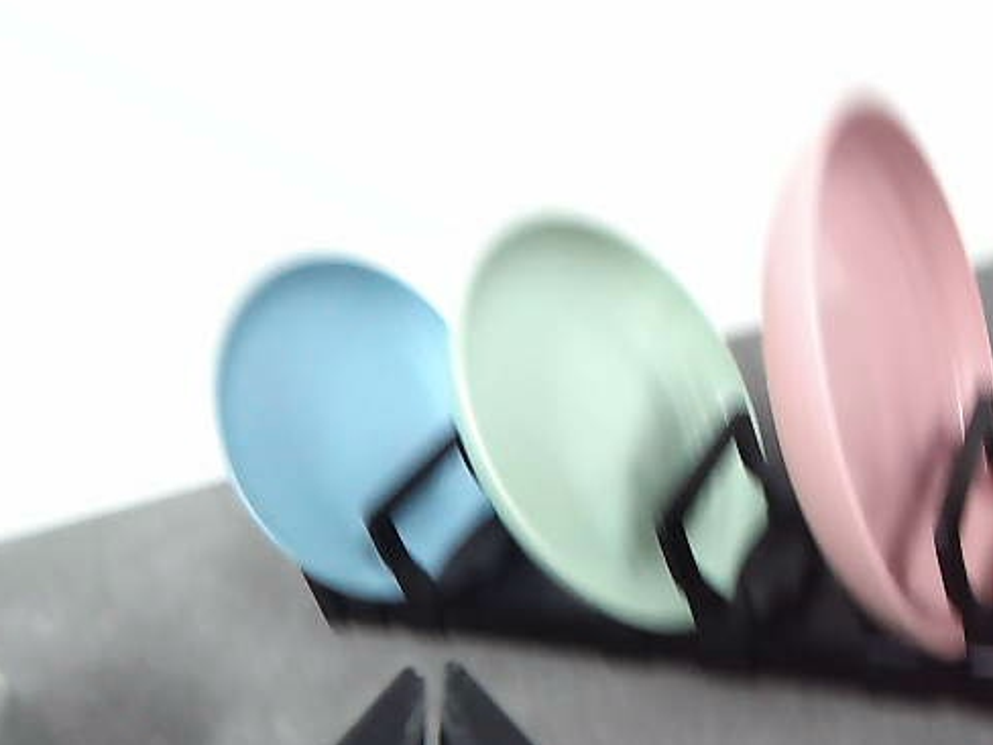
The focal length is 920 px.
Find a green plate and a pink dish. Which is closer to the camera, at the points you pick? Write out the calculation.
Green plate: pixel (599, 385), depth ≈ 45.8 cm
Pink dish: pixel (880, 357), depth ≈ 37.7 cm
Comparison: 37.7 < 45.8
Answer: pink dish
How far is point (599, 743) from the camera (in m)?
0.39
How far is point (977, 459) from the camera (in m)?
0.35
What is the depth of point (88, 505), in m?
0.92
